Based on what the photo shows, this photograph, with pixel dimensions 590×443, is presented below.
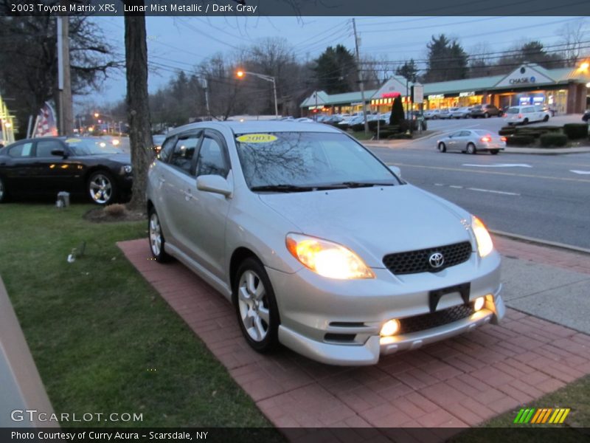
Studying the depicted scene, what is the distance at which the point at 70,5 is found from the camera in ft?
57.9

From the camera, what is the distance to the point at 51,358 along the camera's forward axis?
3805 millimetres

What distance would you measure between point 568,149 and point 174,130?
27230mm

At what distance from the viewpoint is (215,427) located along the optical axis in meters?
2.91

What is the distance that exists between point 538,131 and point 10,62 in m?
33.2

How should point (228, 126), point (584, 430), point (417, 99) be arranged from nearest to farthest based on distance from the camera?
point (584, 430) → point (228, 126) → point (417, 99)

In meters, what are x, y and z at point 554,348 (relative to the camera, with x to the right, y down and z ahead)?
(2.02, 0.99, 3.80)

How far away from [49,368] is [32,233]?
209 inches

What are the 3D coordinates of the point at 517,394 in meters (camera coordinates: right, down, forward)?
(1.45, 1.13, 3.19)

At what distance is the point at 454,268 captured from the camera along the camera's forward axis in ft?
11.1

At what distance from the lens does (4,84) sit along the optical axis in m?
33.8

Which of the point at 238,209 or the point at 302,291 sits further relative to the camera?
the point at 238,209

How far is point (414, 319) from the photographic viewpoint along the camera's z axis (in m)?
3.23

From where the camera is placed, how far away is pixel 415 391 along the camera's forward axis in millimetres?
3242

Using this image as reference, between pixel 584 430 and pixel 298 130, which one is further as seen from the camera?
pixel 298 130

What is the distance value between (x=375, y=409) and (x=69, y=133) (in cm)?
1738

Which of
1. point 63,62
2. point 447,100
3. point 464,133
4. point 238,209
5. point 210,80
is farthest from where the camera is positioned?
point 447,100

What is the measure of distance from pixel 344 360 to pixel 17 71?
33713 millimetres

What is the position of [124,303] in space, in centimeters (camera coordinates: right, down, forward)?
(-174, 83, 498)

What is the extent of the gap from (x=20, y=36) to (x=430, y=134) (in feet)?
109

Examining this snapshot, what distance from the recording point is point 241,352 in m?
3.82

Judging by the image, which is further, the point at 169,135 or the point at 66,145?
the point at 66,145

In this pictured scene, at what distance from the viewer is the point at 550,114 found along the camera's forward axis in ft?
186
